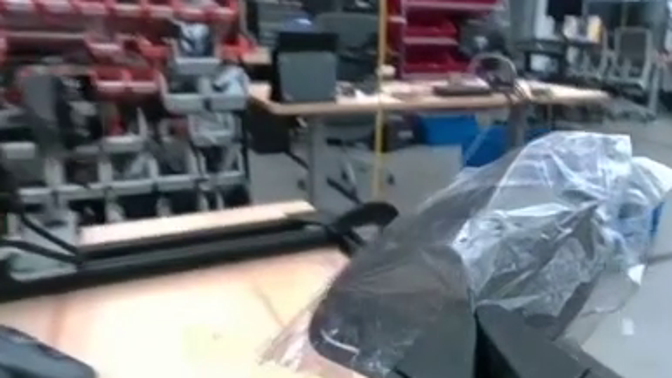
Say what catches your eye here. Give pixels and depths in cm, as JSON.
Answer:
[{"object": "packet", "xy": [498, 241], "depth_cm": 11.6}]

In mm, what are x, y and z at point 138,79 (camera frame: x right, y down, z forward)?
(-670, -374, 2086)

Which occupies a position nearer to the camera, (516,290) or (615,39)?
(516,290)

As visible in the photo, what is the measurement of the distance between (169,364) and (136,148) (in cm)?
172.1

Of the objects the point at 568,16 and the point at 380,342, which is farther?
the point at 568,16

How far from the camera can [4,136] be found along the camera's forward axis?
437mm

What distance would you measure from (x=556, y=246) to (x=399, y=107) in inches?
86.70

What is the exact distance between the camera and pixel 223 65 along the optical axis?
2.131m

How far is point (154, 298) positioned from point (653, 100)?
5460mm

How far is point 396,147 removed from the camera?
383.1cm

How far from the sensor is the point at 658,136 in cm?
494.1

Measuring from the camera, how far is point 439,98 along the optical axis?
249.6 cm

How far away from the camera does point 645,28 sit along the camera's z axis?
4769mm

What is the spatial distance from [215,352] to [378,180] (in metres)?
2.935

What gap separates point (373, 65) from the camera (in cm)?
264.2

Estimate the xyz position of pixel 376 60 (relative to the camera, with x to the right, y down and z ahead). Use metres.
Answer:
(0.198, -0.591, 2.645)

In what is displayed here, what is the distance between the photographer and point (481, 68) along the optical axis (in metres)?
3.051

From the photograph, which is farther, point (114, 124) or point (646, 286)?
point (646, 286)
